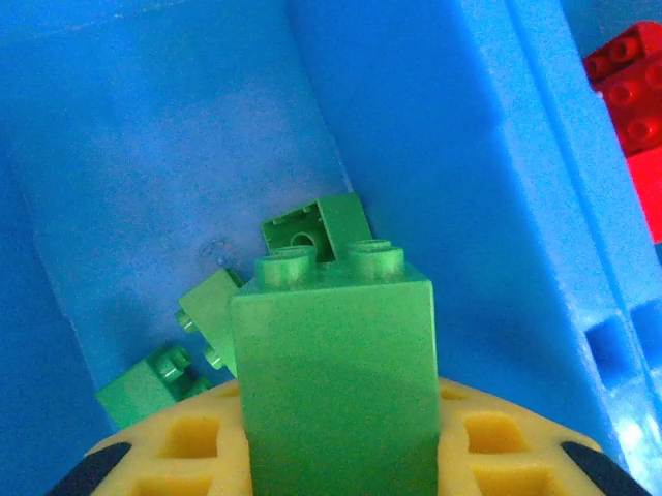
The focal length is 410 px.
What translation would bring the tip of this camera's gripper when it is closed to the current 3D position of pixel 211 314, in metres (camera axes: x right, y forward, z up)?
(-0.043, 0.044, 0.013)

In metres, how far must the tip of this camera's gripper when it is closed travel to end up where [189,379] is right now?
0.085

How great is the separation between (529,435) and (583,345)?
0.020 m

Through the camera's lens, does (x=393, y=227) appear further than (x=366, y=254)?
Yes

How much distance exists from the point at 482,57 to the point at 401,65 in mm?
30

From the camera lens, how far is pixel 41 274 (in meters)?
0.156

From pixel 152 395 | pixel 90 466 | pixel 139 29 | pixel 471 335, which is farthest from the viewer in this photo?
pixel 139 29

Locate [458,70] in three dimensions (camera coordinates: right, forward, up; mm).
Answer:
(24, 77, 34)

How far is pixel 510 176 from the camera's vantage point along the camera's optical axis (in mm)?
73

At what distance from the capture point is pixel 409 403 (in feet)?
0.218

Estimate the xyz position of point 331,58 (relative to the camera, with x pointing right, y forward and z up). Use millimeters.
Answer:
(-2, 143, 67)

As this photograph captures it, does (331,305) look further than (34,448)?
No

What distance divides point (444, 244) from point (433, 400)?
0.052 metres

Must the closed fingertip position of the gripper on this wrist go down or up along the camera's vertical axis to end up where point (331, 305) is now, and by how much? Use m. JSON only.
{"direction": "up", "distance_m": 0.026}

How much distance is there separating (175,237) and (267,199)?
1.61 inches

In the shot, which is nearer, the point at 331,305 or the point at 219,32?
the point at 331,305

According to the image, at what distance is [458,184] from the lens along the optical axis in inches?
3.61

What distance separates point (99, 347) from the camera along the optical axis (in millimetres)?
161

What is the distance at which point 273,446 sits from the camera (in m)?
0.071

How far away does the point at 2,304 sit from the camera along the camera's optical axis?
0.133 meters

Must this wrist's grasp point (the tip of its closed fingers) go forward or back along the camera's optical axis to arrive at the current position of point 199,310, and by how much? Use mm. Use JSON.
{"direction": "forward", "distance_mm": 44}

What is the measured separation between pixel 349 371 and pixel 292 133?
0.434 feet

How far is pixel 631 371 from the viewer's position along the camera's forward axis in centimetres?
7.4

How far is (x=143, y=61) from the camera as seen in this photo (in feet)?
0.550

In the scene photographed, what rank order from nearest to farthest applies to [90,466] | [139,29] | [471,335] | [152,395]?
[90,466] → [471,335] → [152,395] → [139,29]

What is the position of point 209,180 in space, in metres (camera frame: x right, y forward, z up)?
(-0.053, 0.170, 0.029)

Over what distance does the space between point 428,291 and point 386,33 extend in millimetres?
70
